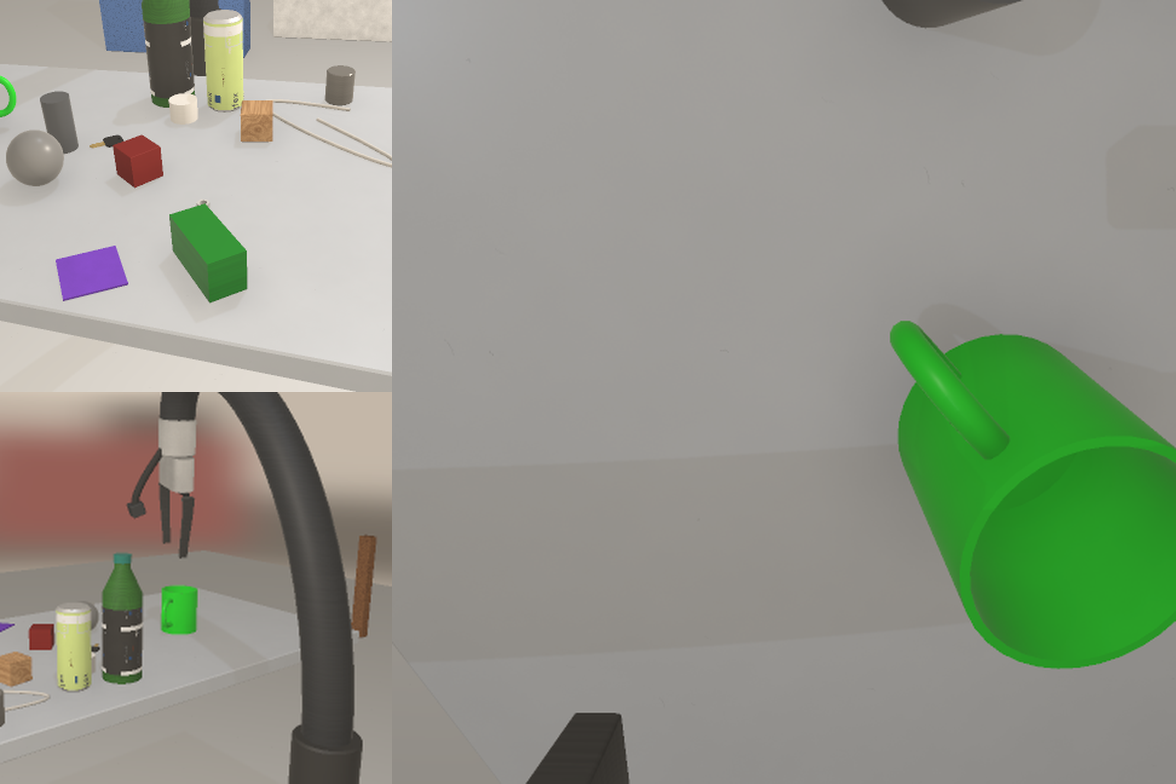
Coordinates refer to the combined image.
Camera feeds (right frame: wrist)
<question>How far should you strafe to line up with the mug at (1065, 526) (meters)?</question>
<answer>0.061 meters to the right</answer>
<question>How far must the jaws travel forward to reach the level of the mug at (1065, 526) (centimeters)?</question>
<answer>17.7 centimeters</answer>
